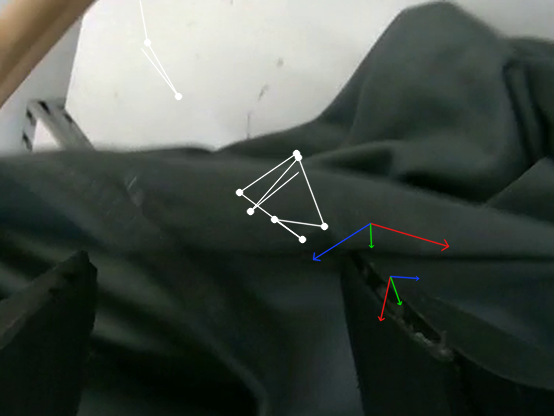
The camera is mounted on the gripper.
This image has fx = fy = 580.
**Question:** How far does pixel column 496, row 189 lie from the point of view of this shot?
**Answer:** Pixel column 496, row 189 sits about 9.1 in away.

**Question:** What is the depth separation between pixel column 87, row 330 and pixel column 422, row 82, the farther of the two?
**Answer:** About 4.6 in further away.

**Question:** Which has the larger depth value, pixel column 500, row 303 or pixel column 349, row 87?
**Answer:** Pixel column 349, row 87 is the more distant one.

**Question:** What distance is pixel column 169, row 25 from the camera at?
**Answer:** 16.2 in from the camera.

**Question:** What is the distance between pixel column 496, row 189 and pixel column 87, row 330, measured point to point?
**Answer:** Somewhere around 6.5 in.

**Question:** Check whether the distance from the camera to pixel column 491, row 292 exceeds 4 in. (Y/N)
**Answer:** Y

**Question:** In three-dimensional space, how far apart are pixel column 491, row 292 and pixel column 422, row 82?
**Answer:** Somewhere around 3.8 in.

